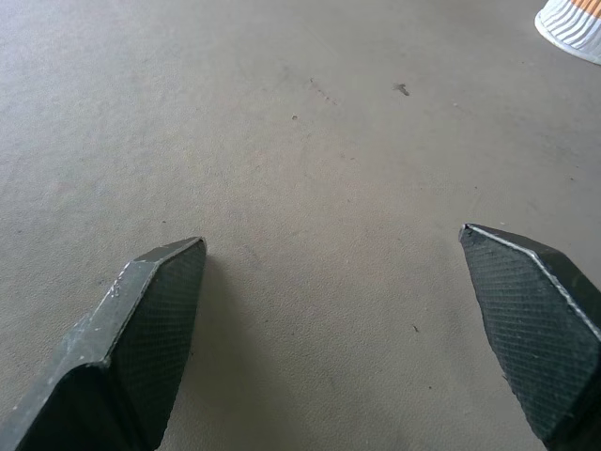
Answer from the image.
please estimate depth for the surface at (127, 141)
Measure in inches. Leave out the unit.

4.9

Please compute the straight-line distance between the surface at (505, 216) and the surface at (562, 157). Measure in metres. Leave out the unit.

0.052

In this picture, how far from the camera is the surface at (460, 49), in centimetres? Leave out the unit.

19.4

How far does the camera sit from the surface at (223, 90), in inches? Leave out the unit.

5.8

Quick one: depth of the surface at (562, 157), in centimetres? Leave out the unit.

15.3

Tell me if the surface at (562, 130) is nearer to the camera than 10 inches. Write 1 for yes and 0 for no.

1

